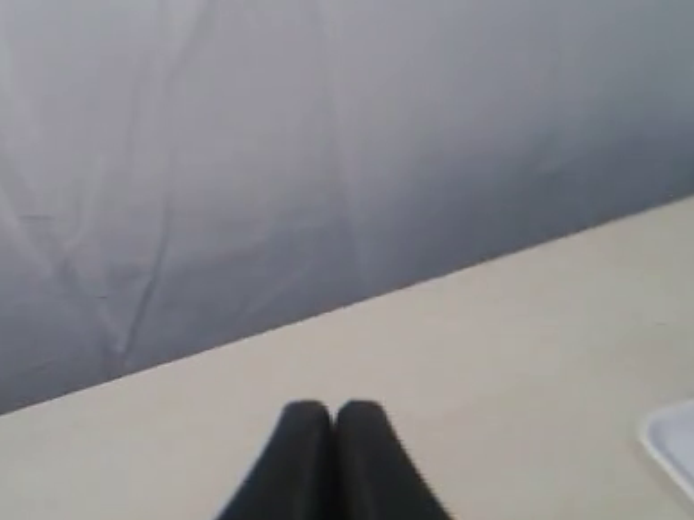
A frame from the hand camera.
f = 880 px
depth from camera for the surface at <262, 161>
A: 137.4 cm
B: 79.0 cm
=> B: 79.0 cm
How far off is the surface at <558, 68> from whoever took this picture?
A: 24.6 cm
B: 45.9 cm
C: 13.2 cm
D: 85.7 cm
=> D: 85.7 cm
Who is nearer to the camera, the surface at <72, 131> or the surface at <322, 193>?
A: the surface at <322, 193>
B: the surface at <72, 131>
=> B: the surface at <72, 131>
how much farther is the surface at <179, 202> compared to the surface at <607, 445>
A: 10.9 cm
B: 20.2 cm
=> B: 20.2 cm
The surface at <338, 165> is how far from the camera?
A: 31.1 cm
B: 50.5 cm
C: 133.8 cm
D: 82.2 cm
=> D: 82.2 cm
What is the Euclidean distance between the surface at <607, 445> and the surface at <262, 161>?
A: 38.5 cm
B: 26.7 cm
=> A: 38.5 cm
